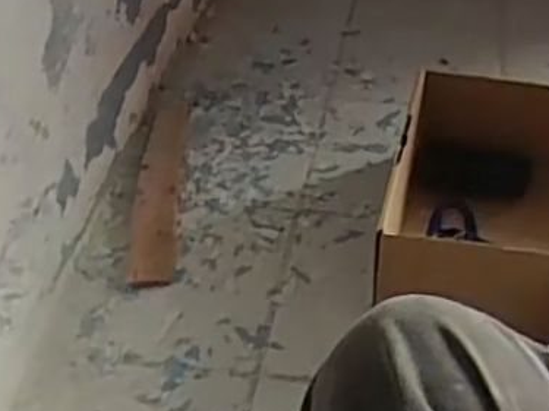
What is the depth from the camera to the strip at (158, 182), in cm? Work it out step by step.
Opposite edges: (169, 101), (153, 286)
True span across the line of sight ≈ 18.6 cm
Span in pixels = √((169 - 153)² + (286 - 101)²) = 186 px
Focal length ≈ 890 px
Depth = focal length × true span / span in pixels = 890 × 18.6 / 186 = 89.0 cm
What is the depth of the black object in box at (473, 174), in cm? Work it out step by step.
Opposite edges: (416, 162), (531, 182)
True span across the line of sight ≈ 11.7 cm
Span in pixels = √((531 - 416)² + (182 - 162)²) = 117 px
Depth = focal length × true span / span in pixels = 890 × 11.7 / 117 = 89.0 cm
